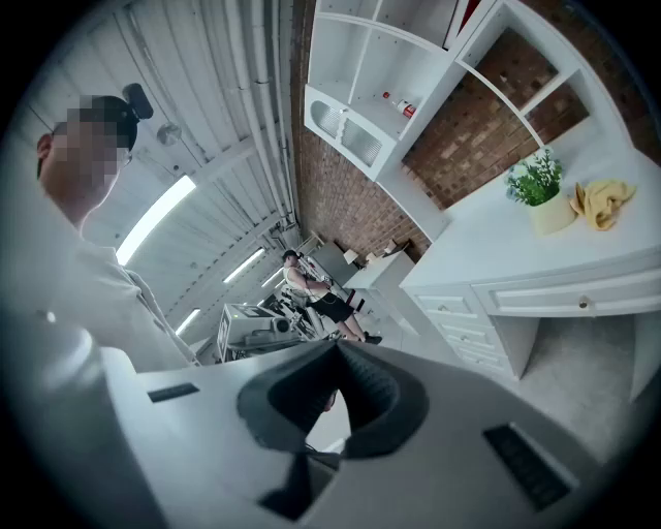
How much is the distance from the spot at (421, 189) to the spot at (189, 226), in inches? 113.8 inches
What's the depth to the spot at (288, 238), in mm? 4154 millimeters
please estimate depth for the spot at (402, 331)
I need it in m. 1.667 meters
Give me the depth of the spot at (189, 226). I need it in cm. 181.0 centimeters
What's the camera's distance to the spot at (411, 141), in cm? 67.0 centimeters
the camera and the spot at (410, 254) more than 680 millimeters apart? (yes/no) yes
